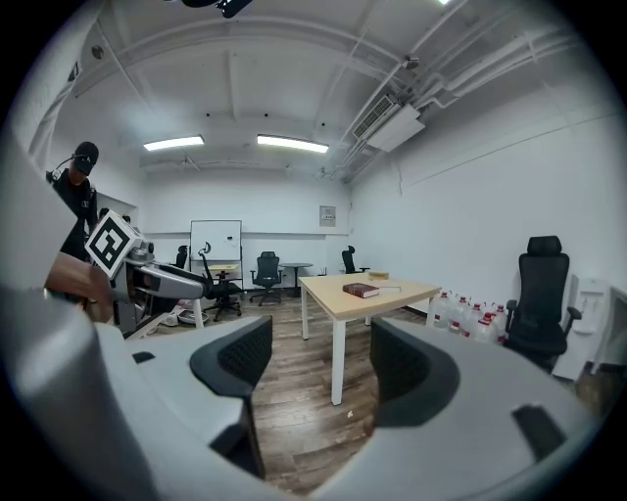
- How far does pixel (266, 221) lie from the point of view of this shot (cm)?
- approximately 341.7 centimeters
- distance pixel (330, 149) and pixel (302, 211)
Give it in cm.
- approximately 162.0 centimeters
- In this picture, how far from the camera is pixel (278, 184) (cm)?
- approximately 349.0 centimeters
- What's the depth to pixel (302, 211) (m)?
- approximately 3.671 meters
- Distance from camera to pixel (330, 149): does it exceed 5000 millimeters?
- no
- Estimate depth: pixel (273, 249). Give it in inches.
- approximately 138.6 inches
